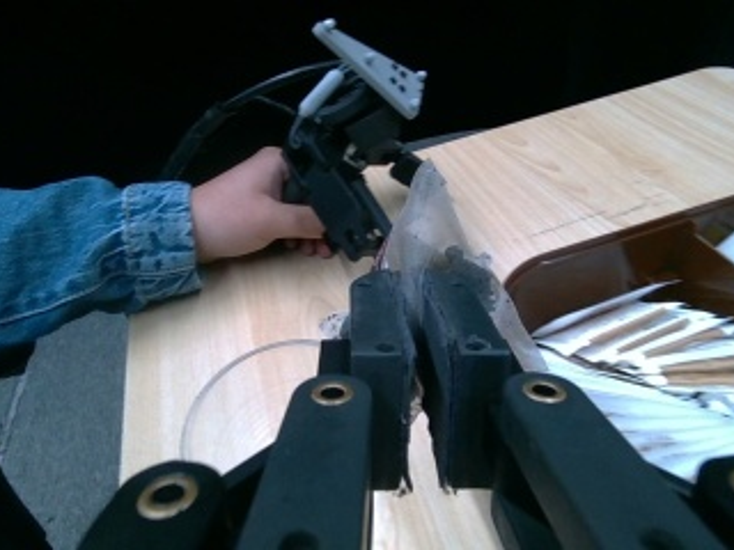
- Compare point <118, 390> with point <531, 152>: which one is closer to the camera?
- point <531, 152>
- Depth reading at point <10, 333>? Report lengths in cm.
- 29.8cm
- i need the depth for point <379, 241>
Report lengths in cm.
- 30.0cm
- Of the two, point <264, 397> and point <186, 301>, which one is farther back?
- point <186, 301>
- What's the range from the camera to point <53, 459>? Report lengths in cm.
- 104.4cm
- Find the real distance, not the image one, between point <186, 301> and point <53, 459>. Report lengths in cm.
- 94.8cm
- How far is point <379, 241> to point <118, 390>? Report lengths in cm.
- 108.2cm
